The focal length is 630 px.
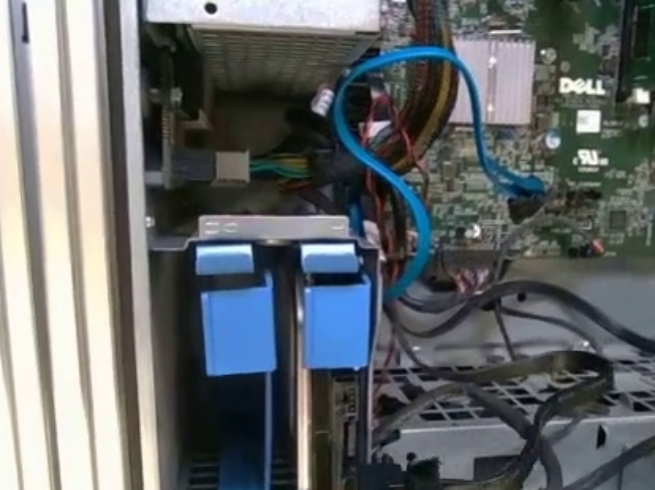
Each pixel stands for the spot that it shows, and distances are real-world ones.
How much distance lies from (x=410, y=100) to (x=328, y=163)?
0.142 feet

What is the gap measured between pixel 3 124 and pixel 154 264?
188 mm

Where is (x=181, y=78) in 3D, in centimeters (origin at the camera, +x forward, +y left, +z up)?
(20.2, 4.6, 5.2)

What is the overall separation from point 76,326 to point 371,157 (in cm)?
19.4

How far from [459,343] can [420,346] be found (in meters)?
0.024

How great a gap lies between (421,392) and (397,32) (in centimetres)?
17.2

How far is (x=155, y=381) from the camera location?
0.179 m

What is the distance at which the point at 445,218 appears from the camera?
334mm

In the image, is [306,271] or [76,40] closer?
[306,271]

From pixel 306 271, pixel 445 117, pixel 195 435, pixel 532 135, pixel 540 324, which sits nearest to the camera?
pixel 306 271

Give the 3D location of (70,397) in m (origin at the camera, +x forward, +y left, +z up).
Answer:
(0.331, 0.137, -0.082)

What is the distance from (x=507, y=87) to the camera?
0.323m

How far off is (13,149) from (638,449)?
12.73 inches

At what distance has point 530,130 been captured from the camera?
33.5 cm

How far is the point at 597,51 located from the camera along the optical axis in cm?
33.6

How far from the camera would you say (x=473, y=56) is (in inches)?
12.52

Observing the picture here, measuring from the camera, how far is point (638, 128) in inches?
13.57

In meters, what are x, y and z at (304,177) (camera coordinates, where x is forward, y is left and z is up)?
(0.266, 0.009, 0.028)

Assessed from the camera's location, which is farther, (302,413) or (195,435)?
(195,435)

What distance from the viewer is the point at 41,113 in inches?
12.55

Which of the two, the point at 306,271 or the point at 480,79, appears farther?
the point at 480,79

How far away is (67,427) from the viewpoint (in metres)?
0.332

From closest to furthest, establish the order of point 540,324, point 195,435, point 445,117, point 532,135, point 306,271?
point 306,271 → point 445,117 → point 195,435 → point 532,135 → point 540,324
